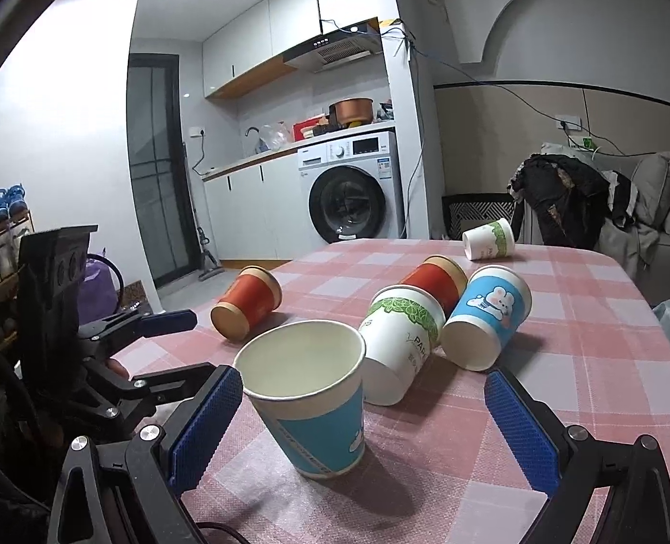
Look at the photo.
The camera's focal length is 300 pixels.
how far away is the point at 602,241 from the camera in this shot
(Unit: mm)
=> 970 mm
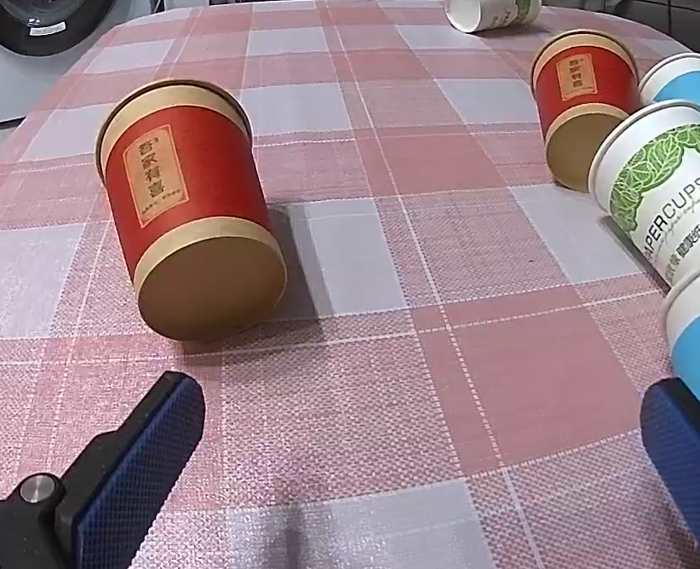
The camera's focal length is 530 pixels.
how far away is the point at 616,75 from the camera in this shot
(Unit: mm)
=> 274 mm
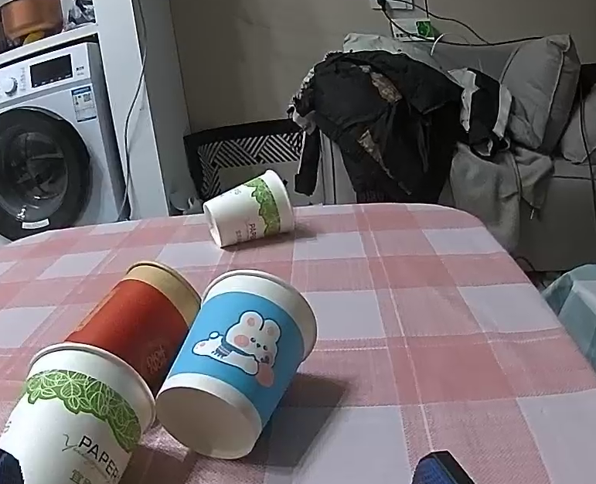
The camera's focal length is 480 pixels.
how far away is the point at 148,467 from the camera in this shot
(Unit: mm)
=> 217 mm
